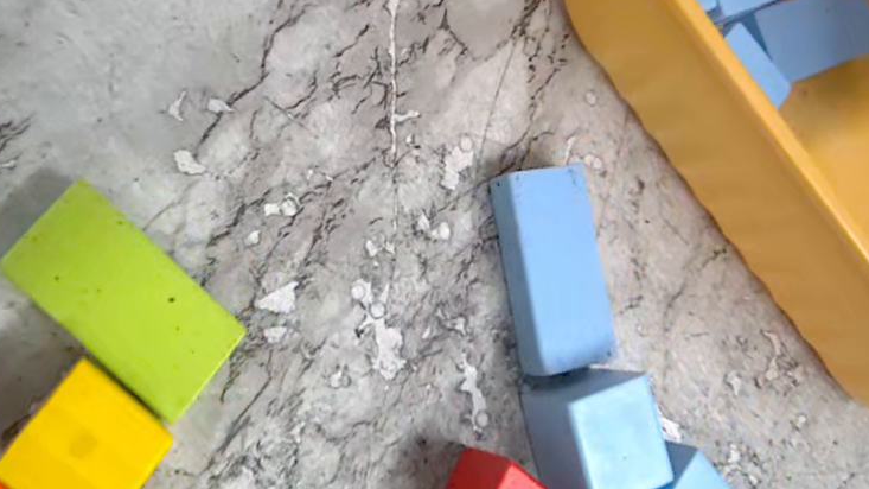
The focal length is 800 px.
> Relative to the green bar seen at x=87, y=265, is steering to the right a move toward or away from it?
away from
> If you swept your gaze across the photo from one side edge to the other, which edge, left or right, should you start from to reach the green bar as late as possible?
right
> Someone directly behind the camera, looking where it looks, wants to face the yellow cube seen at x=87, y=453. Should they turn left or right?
left
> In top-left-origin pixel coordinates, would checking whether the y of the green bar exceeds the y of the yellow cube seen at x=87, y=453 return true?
no
